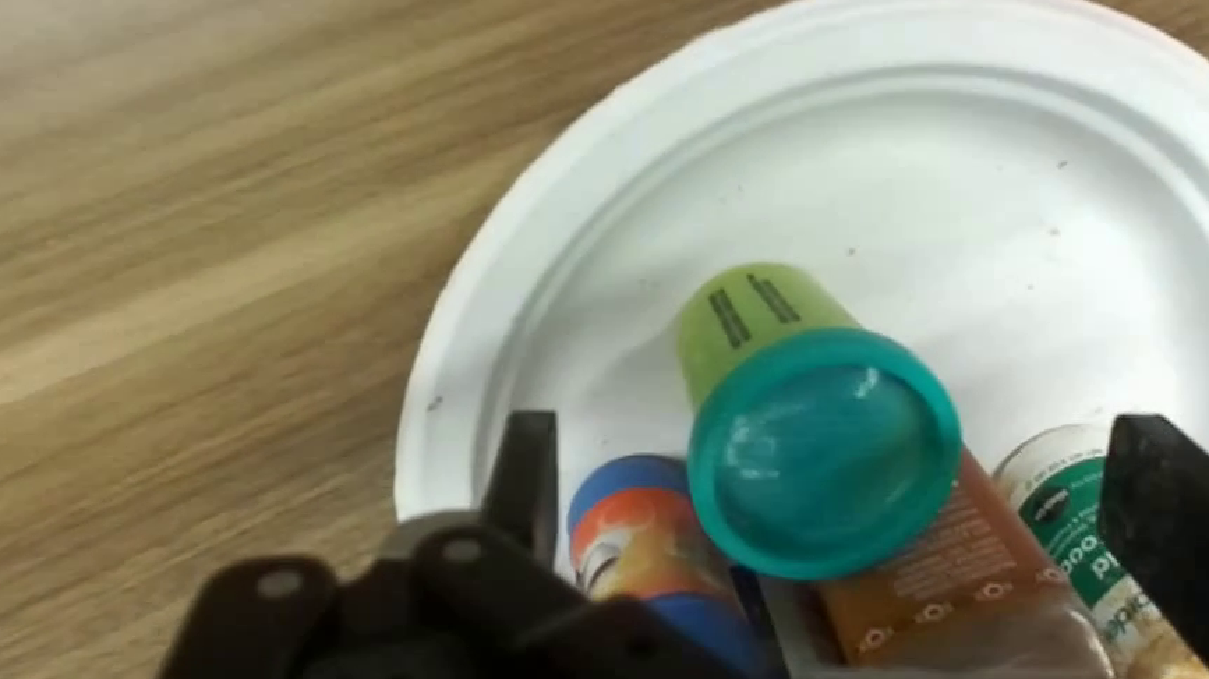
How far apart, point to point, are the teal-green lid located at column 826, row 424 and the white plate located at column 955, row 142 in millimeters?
75mm
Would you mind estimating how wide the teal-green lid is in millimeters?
Around 50mm across.
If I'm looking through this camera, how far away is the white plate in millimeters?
It's roughly 221mm from the lens.
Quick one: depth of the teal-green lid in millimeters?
The depth is 185mm.
